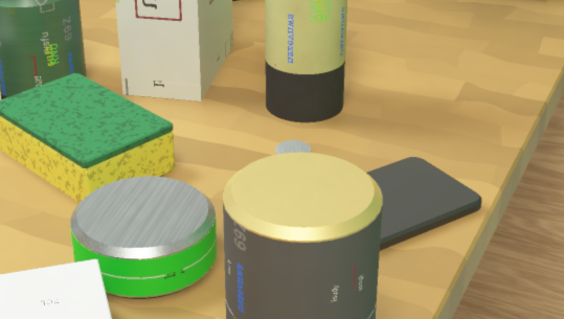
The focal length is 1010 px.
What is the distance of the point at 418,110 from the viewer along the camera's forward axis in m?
0.777

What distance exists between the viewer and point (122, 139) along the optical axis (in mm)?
659

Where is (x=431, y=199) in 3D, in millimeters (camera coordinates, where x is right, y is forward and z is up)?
(95, 653, -25)

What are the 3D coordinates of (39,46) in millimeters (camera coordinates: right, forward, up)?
(-184, 758, 85)

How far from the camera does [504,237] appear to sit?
4.528 ft

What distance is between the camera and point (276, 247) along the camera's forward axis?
0.445 m

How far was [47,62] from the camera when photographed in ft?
2.514

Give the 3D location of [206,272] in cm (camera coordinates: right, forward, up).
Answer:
(-4.4, 58.9, -6.6)

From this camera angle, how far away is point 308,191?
46.8 centimetres

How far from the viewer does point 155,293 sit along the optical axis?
56.9cm

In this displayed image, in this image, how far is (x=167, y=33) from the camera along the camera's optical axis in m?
0.763

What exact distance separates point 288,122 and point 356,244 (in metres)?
0.315

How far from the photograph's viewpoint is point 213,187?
0.679m
